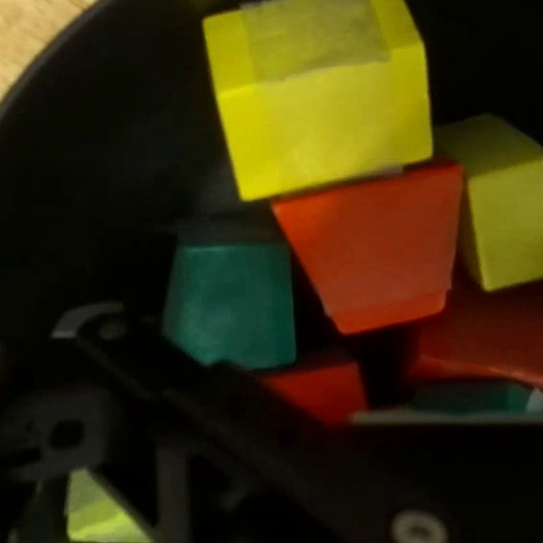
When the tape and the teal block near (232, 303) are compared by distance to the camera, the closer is the tape.
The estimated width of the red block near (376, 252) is 3.4 centimeters.
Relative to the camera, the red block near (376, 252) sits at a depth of 14.7 centimeters.
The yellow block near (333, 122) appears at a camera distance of 13.1 centimeters.
